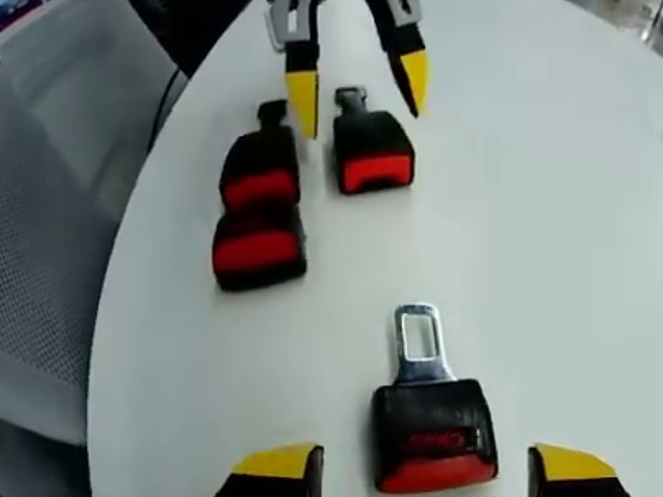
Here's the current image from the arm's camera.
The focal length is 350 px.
Which is the far one, point column 401, row 340 or point column 425, row 392?
A: point column 401, row 340
B: point column 425, row 392
A
Which is the far one, point column 243, row 319 or point column 376, row 484?
A: point column 376, row 484
B: point column 243, row 319
B
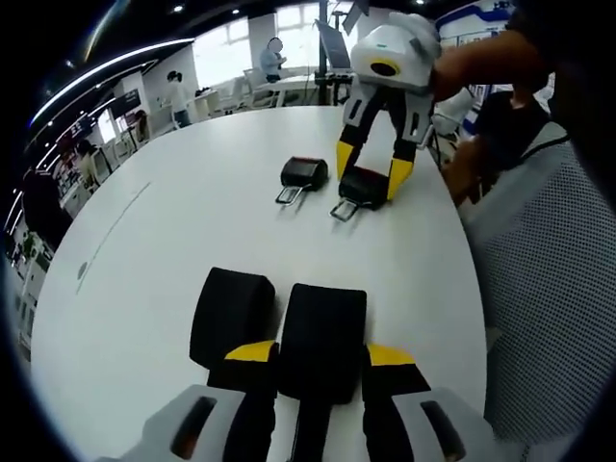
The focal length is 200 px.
Which is the far one, point column 453, row 291 or point column 206, row 192?
A: point column 453, row 291
B: point column 206, row 192
B
Which is the far one, point column 188, row 326 or point column 262, row 363?
A: point column 262, row 363
B: point column 188, row 326
B
